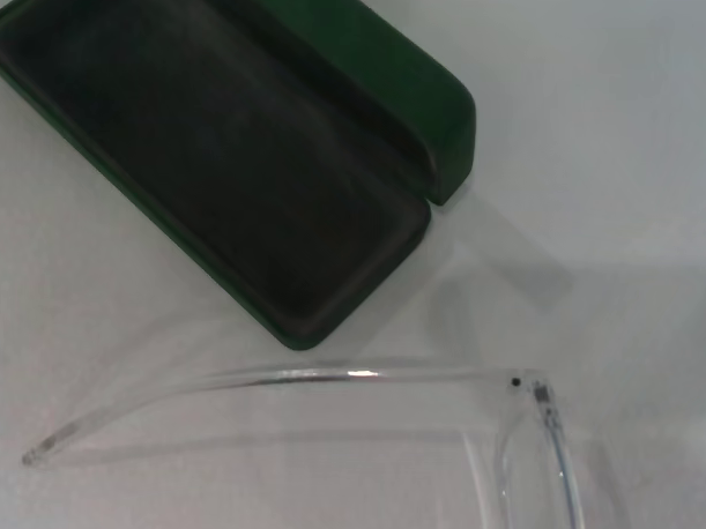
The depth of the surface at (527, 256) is two hundred fifty-one millimetres.
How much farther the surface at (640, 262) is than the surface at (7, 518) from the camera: thirty-nine millimetres.
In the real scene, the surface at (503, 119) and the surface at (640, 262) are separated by seventy-four millimetres, point to point.
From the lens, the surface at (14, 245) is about two hundred forty-three millimetres away.
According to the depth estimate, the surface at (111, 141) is two hundred forty millimetres from the camera.
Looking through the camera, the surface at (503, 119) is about two hundred seventy millimetres away.
